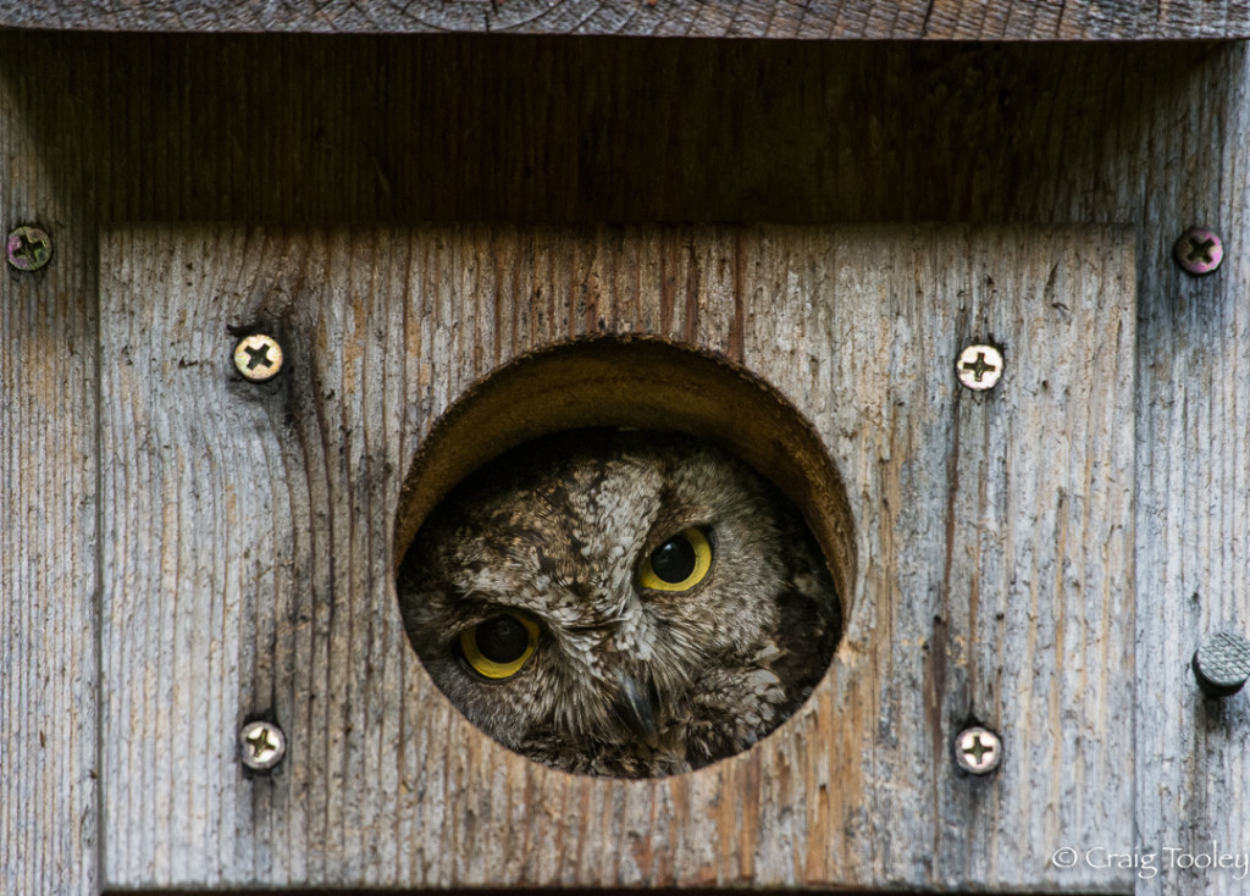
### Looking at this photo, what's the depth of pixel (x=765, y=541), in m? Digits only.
0.347

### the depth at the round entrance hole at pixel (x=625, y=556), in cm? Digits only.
33.9

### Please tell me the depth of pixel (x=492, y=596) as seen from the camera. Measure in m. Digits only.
0.337

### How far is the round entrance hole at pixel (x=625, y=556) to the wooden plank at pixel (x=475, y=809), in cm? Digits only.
6.1

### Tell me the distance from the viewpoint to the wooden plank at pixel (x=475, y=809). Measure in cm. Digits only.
29.6

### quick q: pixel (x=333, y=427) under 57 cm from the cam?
Yes.

